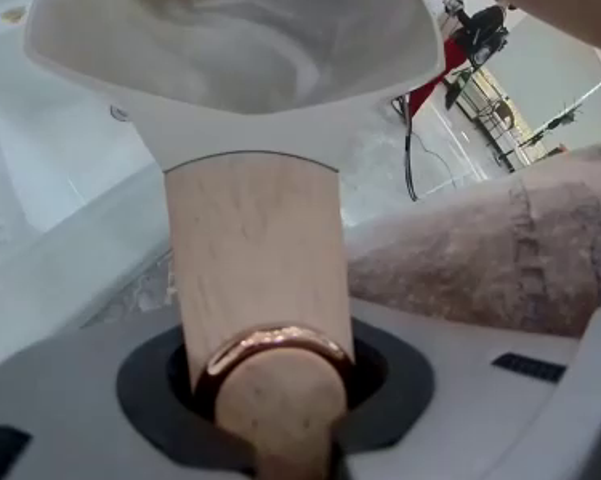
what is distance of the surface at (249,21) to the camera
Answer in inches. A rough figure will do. 6 in
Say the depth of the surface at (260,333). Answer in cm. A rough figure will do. 6 cm
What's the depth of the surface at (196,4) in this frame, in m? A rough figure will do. 0.14 m
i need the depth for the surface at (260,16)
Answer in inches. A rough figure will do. 6 in
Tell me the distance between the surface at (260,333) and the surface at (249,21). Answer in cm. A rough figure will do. 23 cm
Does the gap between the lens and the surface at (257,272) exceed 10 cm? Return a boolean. false
